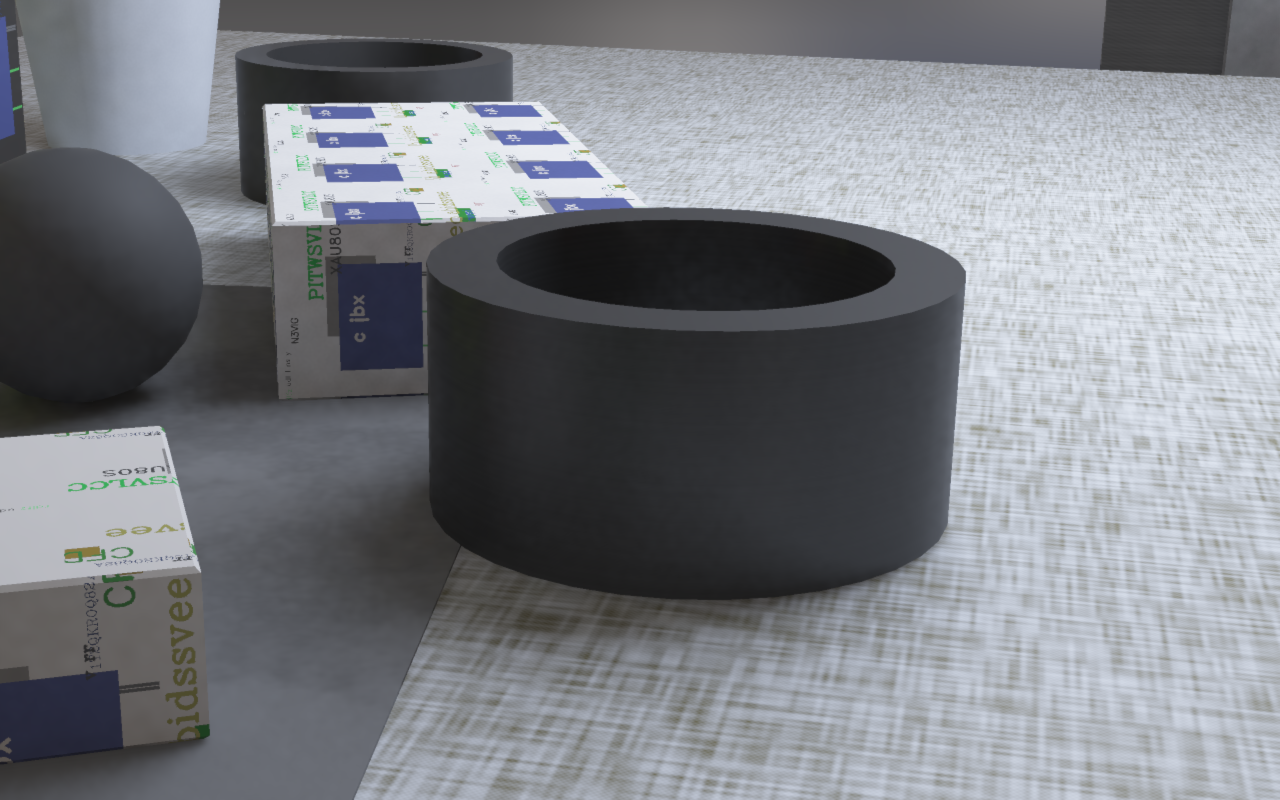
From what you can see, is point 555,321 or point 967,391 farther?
point 967,391

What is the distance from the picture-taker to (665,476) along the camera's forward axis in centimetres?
31.2

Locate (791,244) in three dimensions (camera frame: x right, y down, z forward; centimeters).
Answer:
(3.2, -3.2, 38.4)

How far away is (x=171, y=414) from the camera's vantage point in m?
0.411

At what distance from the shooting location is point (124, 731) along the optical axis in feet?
0.860

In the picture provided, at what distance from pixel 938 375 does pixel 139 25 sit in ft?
1.528

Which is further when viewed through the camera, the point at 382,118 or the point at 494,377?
the point at 382,118

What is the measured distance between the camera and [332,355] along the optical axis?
16.53 inches

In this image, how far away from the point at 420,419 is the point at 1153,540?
0.524 feet

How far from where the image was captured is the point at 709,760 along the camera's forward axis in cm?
26.5

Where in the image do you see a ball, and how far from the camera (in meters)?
[91,275], 0.388 meters

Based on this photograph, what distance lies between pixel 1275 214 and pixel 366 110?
1.060ft

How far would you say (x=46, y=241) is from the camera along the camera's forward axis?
385 millimetres

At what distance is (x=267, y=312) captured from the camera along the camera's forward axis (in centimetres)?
49.6

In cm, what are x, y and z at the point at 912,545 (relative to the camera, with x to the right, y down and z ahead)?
(5.0, 2.6, 33.6)

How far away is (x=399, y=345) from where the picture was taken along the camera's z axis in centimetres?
42.2

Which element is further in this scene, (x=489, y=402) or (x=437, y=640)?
(x=489, y=402)

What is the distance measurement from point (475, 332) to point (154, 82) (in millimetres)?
437
